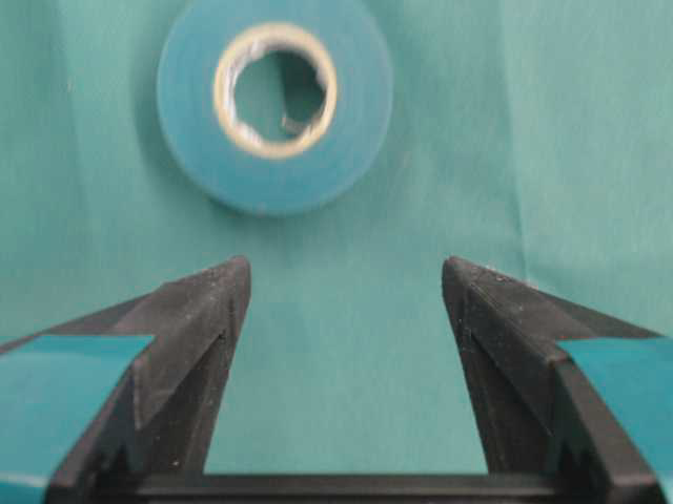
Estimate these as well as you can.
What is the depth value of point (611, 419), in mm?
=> 88 mm
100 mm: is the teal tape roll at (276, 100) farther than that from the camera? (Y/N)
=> Y
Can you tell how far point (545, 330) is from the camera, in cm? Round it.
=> 11 cm
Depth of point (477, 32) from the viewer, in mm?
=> 216 mm
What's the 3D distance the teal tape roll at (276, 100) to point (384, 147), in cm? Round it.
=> 4 cm
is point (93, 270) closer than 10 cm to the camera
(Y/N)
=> N
